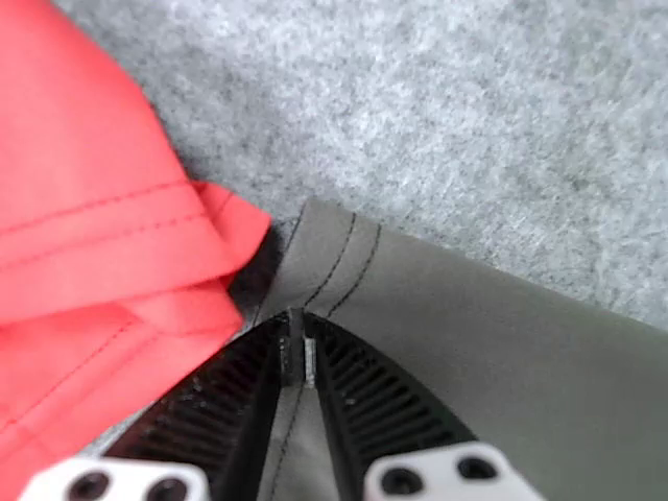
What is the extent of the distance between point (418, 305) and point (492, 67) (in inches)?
2.35

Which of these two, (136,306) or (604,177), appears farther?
(604,177)

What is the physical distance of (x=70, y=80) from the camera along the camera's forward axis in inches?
3.29

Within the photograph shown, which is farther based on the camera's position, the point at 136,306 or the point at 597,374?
the point at 597,374

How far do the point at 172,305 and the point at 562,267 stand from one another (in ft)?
0.32

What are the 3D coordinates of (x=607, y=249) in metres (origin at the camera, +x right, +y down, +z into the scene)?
(0.074, 0.001, 0.123)

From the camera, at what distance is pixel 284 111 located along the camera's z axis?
111 mm

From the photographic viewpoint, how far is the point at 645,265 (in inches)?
4.90

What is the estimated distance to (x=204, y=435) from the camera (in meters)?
0.08

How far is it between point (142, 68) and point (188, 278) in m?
0.06

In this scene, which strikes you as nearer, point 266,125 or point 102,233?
point 102,233

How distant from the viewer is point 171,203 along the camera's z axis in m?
0.08

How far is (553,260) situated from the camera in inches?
4.85

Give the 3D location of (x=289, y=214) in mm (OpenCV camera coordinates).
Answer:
(-8, -7, 118)

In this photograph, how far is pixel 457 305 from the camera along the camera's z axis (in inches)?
4.76

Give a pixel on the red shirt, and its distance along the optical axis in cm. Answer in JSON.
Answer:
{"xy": [95, 199], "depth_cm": 8.3}

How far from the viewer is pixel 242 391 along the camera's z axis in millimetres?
92

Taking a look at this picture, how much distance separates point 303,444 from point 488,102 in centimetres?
9.8
